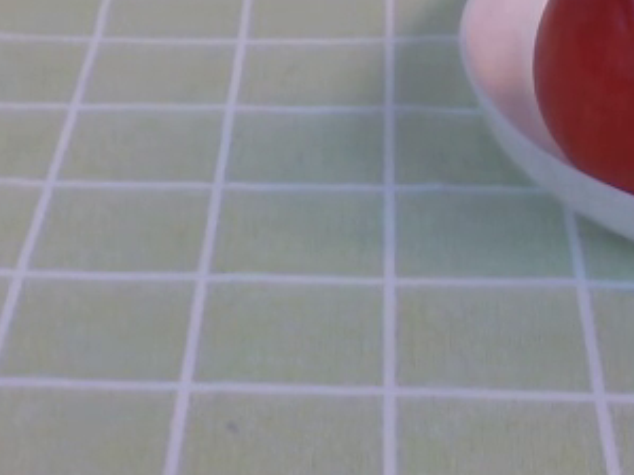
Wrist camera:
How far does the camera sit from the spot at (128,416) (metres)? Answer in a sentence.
The spot at (128,416) has a depth from the camera of 0.291 m.

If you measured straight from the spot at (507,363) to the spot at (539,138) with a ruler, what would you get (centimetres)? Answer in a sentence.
The direct distance between the spot at (507,363) and the spot at (539,138) works out to 8.2 cm.

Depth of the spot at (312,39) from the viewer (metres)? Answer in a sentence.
Seen from the camera, the spot at (312,39) lies at a depth of 0.422 m.

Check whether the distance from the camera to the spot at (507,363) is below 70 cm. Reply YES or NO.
YES

